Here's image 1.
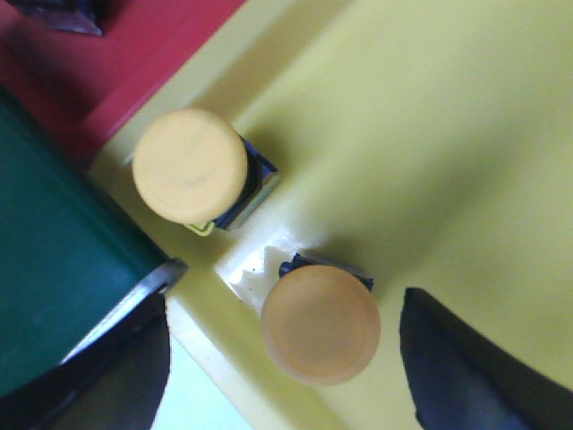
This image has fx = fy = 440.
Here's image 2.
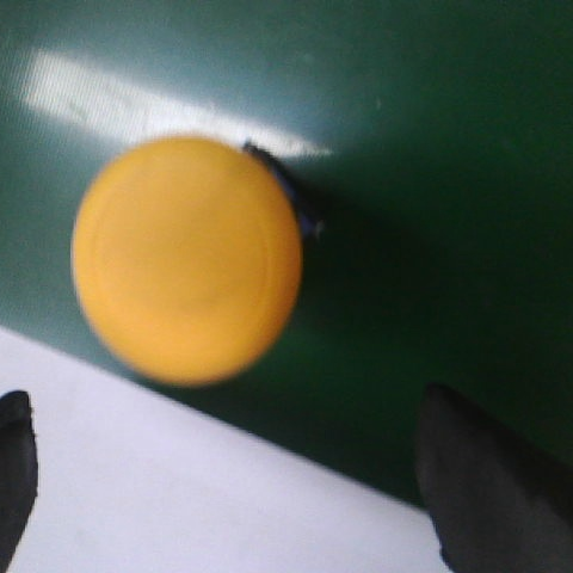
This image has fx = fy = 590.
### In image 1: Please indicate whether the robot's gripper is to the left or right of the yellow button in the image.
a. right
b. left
a

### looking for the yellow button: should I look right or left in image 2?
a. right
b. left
b

